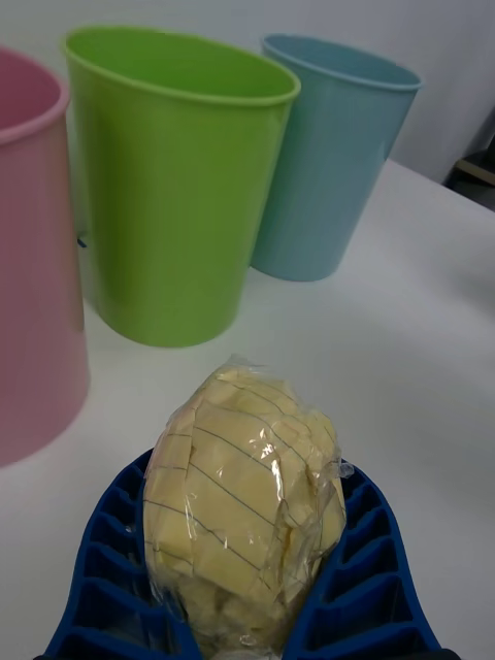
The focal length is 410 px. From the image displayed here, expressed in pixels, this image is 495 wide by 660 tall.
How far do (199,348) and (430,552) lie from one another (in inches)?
9.68

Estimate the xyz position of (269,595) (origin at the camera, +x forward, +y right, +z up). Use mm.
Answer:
(85, 5, -55)

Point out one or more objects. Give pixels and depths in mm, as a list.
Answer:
- ball (242, 490): 89 mm

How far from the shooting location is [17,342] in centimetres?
21.7

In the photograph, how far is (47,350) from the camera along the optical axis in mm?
244

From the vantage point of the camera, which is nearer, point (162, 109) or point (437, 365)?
point (162, 109)

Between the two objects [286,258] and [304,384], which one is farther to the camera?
[286,258]

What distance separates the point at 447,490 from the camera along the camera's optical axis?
318 millimetres

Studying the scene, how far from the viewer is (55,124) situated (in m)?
0.176

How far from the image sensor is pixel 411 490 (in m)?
0.313

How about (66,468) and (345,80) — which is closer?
(66,468)

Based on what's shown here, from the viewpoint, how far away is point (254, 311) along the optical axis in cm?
43.7

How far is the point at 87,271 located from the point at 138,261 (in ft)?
0.492

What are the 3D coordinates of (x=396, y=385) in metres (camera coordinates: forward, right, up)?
(0.393, 0.146, -0.051)

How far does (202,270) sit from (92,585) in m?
0.257

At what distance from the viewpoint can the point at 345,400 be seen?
0.369 meters

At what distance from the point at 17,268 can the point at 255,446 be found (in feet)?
0.525

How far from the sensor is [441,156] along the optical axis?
1182 millimetres
